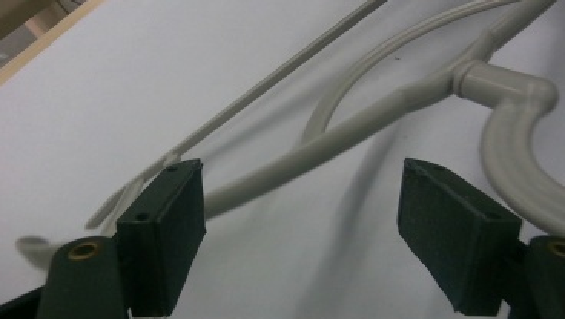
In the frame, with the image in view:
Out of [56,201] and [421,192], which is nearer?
[421,192]

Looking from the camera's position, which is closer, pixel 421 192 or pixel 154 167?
pixel 421 192

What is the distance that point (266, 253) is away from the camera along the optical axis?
163 millimetres

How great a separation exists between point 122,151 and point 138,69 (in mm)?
90

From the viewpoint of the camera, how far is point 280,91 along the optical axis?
0.742 ft

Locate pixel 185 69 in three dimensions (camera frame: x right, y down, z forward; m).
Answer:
(-0.079, -0.073, 0.266)

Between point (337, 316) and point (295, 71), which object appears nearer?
point (337, 316)

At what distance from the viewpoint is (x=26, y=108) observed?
0.290 m

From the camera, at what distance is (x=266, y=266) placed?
16.0 cm

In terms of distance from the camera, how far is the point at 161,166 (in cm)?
21.1

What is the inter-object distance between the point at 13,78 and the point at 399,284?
1.302ft

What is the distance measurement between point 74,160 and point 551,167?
0.287 metres

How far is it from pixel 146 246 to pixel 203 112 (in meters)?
0.174

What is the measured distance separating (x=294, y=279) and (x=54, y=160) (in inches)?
7.97

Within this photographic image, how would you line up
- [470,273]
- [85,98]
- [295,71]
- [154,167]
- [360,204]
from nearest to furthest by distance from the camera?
[470,273]
[360,204]
[154,167]
[295,71]
[85,98]

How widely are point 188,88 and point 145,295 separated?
8.06 inches

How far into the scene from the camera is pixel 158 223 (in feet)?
0.220

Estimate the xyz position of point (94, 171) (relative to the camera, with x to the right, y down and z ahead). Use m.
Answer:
(-0.129, 0.008, 0.224)

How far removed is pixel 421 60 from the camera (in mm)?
214

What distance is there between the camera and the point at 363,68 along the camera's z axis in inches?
8.45

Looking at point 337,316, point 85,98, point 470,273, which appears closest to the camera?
point 470,273

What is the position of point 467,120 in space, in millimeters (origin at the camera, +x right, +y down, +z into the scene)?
(100, -21, 181)

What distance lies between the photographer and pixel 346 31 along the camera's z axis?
248mm
